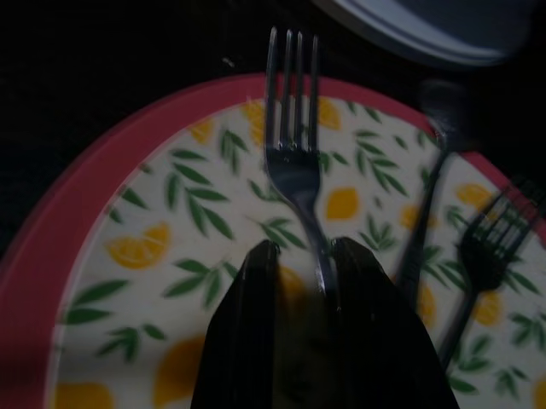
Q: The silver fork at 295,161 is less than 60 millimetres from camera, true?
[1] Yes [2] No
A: [2]
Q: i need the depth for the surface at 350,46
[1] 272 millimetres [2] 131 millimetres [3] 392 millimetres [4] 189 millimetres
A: [4]
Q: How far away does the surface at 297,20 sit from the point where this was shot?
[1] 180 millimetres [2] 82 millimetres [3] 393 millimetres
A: [1]
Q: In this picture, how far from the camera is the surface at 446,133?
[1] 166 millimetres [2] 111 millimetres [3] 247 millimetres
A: [1]
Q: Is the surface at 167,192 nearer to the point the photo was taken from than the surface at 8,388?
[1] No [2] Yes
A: [1]
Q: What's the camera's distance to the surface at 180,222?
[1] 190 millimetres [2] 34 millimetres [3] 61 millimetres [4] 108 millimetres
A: [4]
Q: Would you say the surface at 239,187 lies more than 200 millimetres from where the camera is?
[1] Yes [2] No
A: [2]
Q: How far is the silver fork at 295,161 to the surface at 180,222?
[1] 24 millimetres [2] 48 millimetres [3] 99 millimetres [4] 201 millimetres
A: [2]
